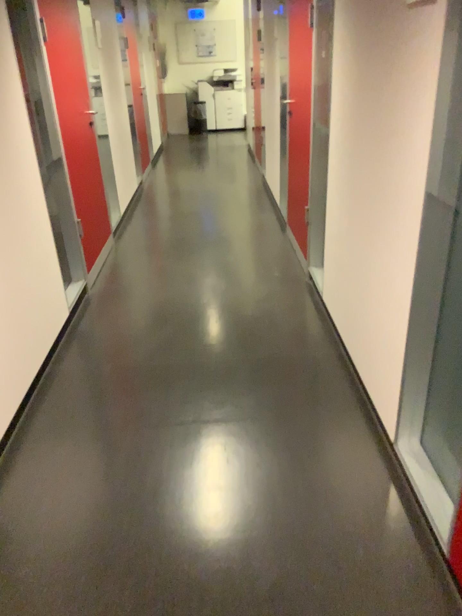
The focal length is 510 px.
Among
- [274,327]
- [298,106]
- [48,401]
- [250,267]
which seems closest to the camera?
[48,401]

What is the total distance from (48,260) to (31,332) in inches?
18.1

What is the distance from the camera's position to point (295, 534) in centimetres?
163

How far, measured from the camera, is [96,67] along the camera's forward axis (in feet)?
12.8

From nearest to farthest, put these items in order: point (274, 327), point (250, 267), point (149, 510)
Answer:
point (149, 510) < point (274, 327) < point (250, 267)

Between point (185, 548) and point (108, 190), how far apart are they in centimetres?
324

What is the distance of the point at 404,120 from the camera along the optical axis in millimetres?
1571

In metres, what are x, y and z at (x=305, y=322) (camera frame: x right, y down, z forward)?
(0.44, 0.12, 2.91)

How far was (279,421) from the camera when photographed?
7.02 ft

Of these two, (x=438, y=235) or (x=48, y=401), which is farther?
(x=48, y=401)

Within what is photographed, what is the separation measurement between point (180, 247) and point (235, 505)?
2.73 meters

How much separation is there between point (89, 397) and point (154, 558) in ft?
3.13

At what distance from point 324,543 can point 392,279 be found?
89cm

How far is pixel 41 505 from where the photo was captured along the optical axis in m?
1.78

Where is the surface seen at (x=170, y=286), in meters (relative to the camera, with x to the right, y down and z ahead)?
(-0.41, -0.10, 3.47)

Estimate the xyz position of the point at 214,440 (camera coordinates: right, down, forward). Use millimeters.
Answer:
(-64, 560, 2039)

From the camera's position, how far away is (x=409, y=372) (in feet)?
5.57

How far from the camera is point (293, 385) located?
2.38m

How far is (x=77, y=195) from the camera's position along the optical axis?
3375 millimetres

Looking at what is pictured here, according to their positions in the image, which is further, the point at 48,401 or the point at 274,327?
the point at 274,327

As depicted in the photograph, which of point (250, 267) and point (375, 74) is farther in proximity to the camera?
point (250, 267)

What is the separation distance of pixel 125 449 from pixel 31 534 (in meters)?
0.45

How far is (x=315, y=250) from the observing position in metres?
3.22
